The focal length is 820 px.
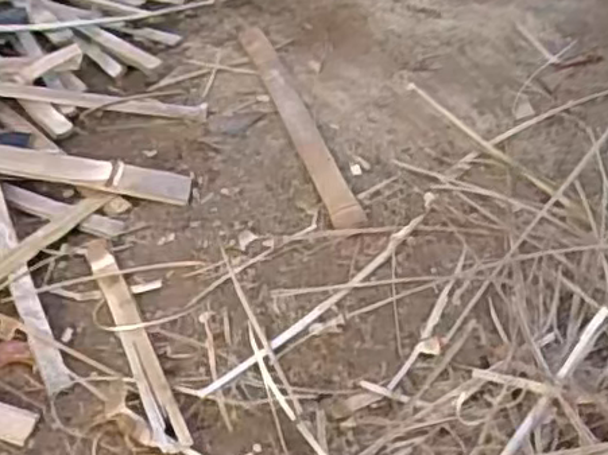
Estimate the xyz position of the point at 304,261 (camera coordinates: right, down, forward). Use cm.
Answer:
(0.0, 4.3, 102.4)

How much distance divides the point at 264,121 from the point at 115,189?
0.26m

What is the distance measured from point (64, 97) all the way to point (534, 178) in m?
0.72

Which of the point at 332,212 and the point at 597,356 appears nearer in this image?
the point at 597,356

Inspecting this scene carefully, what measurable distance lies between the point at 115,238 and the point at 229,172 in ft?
0.66

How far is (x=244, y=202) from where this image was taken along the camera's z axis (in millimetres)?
1120

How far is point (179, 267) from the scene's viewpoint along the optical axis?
1.02 m

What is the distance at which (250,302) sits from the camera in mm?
965

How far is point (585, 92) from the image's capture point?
127.6 centimetres

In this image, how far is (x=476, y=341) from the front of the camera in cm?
91.7

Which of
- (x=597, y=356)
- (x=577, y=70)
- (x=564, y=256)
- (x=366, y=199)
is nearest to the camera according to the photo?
(x=597, y=356)

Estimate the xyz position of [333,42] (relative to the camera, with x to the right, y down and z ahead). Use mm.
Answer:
(51, -322, 1418)

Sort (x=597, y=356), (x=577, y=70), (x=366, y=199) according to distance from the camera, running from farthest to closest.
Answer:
(x=577, y=70), (x=366, y=199), (x=597, y=356)

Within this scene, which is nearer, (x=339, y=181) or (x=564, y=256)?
(x=564, y=256)

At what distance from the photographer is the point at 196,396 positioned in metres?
0.86

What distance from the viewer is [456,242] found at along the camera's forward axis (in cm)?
103.6

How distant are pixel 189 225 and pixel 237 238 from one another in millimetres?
77

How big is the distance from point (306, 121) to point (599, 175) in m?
0.42

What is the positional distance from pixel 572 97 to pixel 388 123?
28.4cm

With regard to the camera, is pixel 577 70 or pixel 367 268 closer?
pixel 367 268

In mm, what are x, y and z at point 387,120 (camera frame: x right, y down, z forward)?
(127, -163, 1242)

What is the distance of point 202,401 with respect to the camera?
0.86 m

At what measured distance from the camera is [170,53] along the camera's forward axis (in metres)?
1.42
